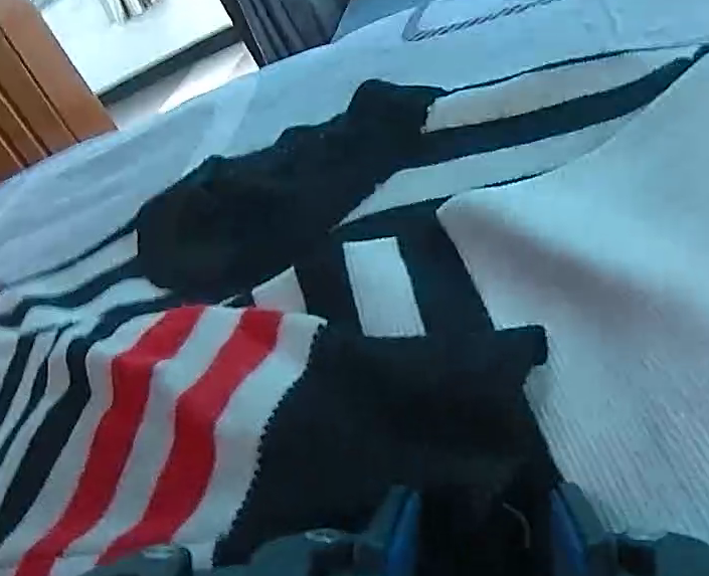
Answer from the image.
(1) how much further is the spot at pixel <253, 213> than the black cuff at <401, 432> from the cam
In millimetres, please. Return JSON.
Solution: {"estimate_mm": 131}
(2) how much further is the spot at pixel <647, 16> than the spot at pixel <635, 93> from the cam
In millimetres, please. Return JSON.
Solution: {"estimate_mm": 44}
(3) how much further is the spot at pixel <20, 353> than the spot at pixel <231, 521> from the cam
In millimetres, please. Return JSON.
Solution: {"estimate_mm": 128}
